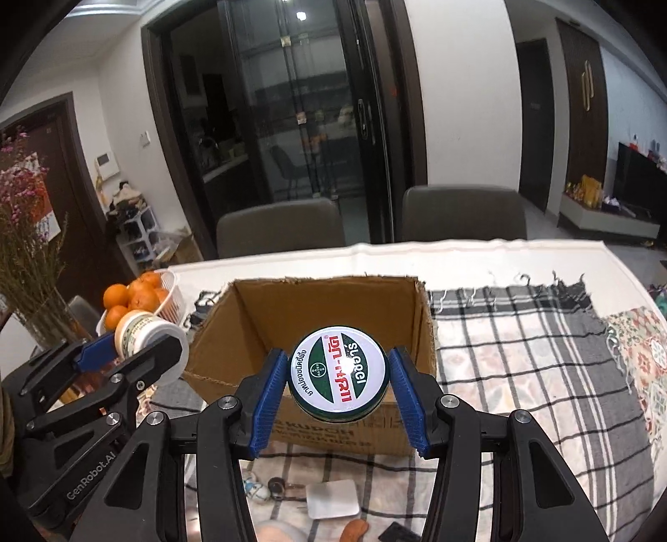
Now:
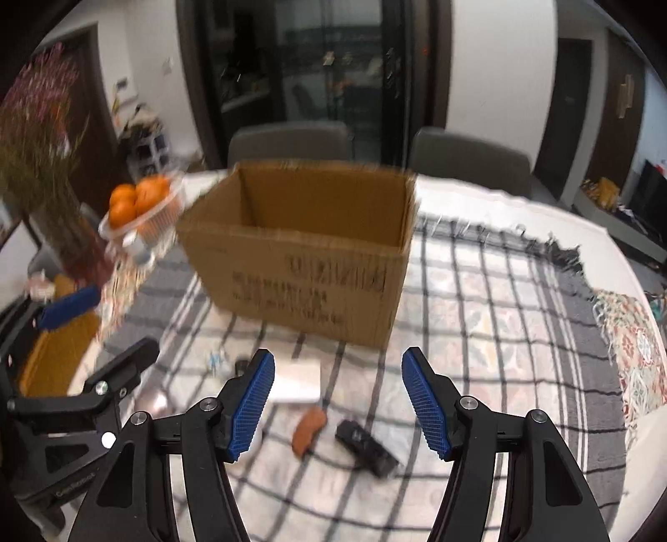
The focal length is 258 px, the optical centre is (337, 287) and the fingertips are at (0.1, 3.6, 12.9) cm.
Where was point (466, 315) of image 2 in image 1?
[487, 396]
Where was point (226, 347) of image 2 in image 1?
[256, 470]
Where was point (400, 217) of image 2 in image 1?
[412, 318]
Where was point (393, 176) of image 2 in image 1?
[400, 280]
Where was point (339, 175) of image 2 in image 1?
[344, 285]
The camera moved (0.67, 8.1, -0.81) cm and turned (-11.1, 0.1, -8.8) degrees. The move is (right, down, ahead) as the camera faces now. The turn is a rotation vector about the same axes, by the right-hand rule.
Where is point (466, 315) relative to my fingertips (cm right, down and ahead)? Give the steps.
Same point in image 1: (487, 396)
Lens distortion: too large to triangulate
Estimated depth ~ 31.5 cm
Right of the camera ~ 17.4 cm
Down from the camera ~ 3.8 cm
Offset = (right, down, depth) - fingertips = (17.4, 3.8, 31.5) - (0.1, 3.6, 12.9) = (17.3, 0.2, 18.6) cm
Would closing now pinch that exact spot? no
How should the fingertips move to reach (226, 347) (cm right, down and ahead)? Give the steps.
Same point in image 1: (256, 470)
Lens distortion: too large to triangulate
Estimated depth ~ 29.9 cm
Right of the camera ~ -14.1 cm
Down from the camera ~ 7.7 cm
Offset = (right, down, depth) - fingertips = (-14.1, 7.7, 29.9) - (0.1, 3.6, 12.9) = (-14.2, 4.1, 17.0) cm
Would closing now pinch that exact spot? no
